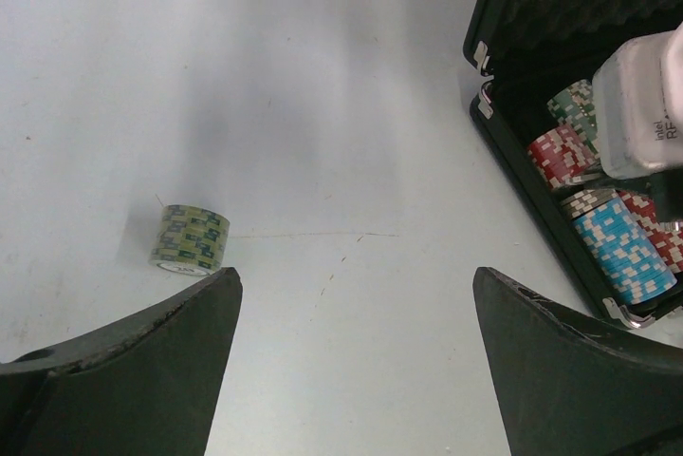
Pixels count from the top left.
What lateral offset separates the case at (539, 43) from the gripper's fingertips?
14.9cm right
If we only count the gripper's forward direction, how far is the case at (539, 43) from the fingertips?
approx. 24.2cm
